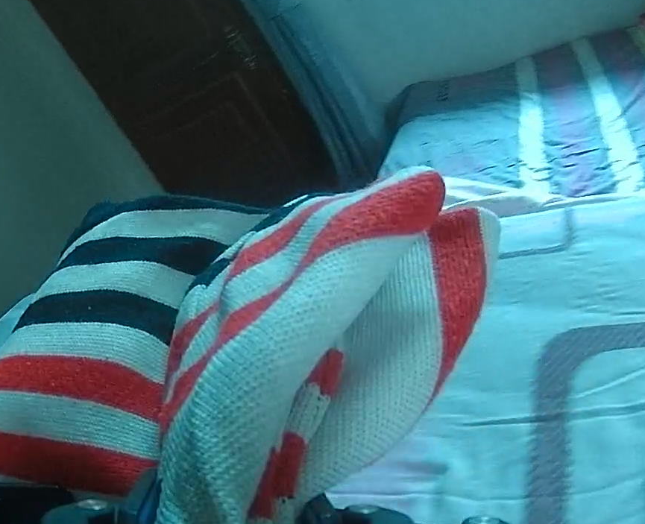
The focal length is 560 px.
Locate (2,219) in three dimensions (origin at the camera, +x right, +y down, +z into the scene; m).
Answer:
(-1.214, -0.204, 1.877)

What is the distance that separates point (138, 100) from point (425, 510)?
2.290 meters

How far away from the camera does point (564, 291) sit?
0.380m

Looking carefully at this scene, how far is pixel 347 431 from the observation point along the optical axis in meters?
0.128

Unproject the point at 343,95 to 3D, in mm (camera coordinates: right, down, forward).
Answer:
(83, -570, 1830)

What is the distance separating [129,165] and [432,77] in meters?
1.387

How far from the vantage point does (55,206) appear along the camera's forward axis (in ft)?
6.815

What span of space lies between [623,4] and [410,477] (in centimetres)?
176.4

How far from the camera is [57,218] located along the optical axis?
2082mm

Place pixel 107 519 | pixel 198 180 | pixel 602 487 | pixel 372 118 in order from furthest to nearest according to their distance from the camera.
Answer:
pixel 198 180 > pixel 372 118 > pixel 602 487 > pixel 107 519

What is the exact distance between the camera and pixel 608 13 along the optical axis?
1487 millimetres

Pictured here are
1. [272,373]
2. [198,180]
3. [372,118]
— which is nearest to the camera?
[272,373]

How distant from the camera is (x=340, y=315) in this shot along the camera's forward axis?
0.120 meters

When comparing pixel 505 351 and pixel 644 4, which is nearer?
pixel 505 351

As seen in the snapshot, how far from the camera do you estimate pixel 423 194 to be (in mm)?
136

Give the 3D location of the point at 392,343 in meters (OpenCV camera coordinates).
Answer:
(0.017, 0.020, 0.134)

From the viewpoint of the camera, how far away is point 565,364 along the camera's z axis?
0.331m

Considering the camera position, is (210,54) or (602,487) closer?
(602,487)

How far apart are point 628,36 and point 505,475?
1674 millimetres

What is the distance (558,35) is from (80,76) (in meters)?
1.945

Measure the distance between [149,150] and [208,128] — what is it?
35.2cm

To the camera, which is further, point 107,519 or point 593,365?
point 593,365

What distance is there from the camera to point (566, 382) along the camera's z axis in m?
0.321
